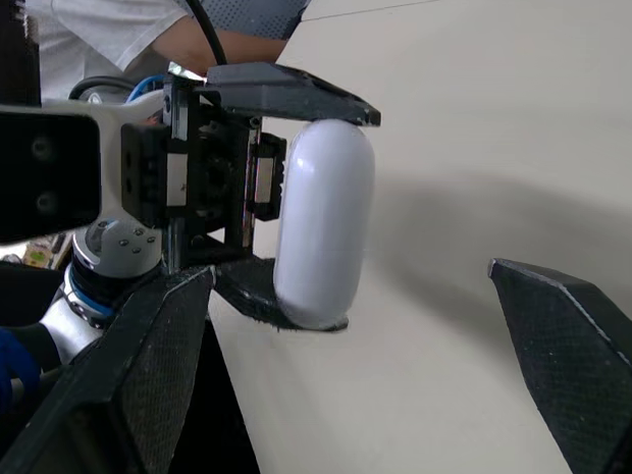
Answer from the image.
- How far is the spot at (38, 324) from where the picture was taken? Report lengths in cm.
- About 32.0 cm.
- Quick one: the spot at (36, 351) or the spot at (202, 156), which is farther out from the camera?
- The spot at (36, 351).
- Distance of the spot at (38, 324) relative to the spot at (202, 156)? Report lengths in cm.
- About 26.7 cm.
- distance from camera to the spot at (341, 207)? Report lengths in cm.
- About 9.3 cm.
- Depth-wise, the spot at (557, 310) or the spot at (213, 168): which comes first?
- The spot at (557, 310).
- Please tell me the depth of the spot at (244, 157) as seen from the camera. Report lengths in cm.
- About 15.6 cm.
